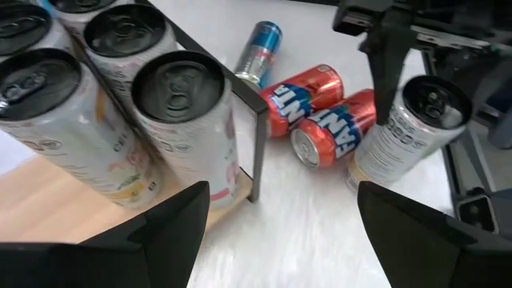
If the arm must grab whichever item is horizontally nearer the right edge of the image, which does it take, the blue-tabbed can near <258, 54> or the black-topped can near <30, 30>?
the blue-tabbed can
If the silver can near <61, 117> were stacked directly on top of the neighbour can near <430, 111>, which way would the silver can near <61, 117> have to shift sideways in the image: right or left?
right
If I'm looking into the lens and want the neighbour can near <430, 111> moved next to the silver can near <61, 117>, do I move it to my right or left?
right
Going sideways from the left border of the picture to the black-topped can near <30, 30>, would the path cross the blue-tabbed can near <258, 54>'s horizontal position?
no
